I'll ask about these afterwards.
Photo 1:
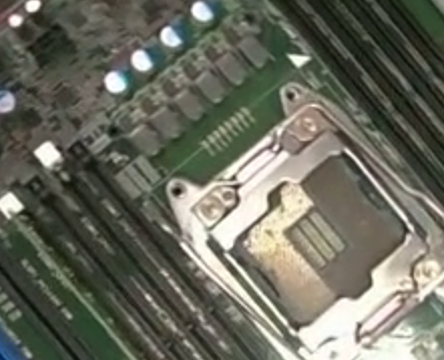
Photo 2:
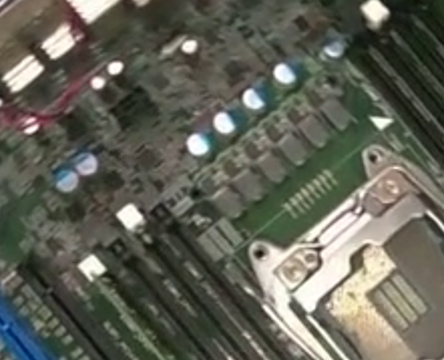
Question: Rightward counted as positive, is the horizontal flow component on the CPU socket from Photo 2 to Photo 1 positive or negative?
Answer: negative

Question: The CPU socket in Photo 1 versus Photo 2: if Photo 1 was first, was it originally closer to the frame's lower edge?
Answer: no

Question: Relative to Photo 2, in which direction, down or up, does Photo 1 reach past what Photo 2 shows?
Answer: down

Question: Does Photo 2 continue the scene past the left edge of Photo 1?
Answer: yes

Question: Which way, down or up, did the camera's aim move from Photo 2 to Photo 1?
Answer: down

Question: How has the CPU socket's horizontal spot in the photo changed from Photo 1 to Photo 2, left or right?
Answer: right

